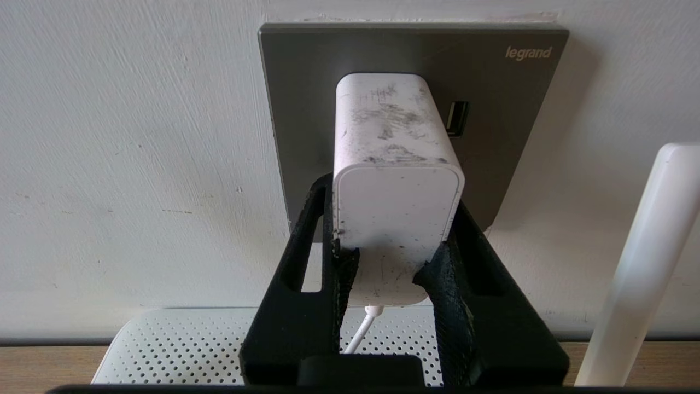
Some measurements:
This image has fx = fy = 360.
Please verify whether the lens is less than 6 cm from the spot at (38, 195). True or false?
false

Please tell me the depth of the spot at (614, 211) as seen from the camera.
Maybe 15 cm.

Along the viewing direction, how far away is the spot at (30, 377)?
It's roughly 21 cm from the lens.

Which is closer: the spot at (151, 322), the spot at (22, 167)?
The spot at (22, 167) is closer.

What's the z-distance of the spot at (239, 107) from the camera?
It's about 12 cm away.

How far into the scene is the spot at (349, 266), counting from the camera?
Maybe 10 cm.

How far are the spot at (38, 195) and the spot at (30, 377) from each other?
About 14 cm.

